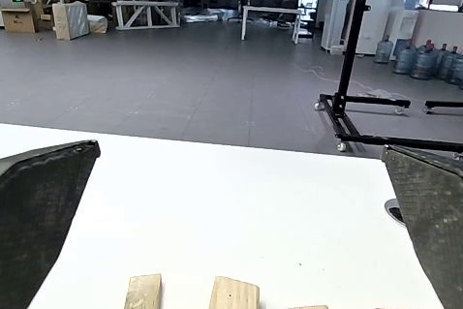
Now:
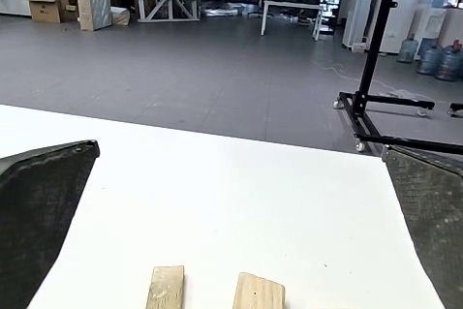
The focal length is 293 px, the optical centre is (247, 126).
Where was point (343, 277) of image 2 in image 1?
[316, 274]
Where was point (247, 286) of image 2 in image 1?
[222, 289]
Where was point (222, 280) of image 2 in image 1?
[199, 285]
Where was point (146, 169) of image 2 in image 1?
[123, 179]
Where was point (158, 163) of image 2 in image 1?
[135, 173]
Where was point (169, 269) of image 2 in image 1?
[146, 278]
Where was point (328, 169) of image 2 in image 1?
[304, 171]
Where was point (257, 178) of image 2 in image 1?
[234, 183]
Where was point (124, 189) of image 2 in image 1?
[100, 201]
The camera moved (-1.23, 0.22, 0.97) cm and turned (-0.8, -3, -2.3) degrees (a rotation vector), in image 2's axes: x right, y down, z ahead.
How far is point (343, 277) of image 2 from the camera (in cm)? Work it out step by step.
Match in image 1: (316, 274)
Lens distortion: small
Corrected for the turn = (316, 274) rotated by (0.8, 3, 2.3) degrees = (326, 274)
Parallax in x = 326 − 343 = -17 px
Pixels from centre = 326 − 247 = 79 px
Depth = (focal length × move right − pixels from centre × move ahead) ÷ parallax = (293 × (-1.23) − 79 × 0.97) ÷ (-17) = (-360.39 − 76.63) ÷ (-17) = -437.02 ÷ (-17) = 25.7 cm
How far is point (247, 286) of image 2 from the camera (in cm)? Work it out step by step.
Match in image 1: (222, 289)
Lens distortion: small
Corrected for the turn = (222, 289) rotated by (0.8, 3, 2.3) degrees = (231, 282)
Parallax in x = 231 − 247 = -16 px
Pixels from centre = 231 − 247 = -16 px
Depth = (focal length × move right − pixels from centre × move ahead) ÷ parallax = (293 × (-1.23) − (-16) × 0.97) ÷ (-16) = (-360.39 − (-15.52)) ÷ (-16) = -344.87 ÷ (-16) = 21.6 cm
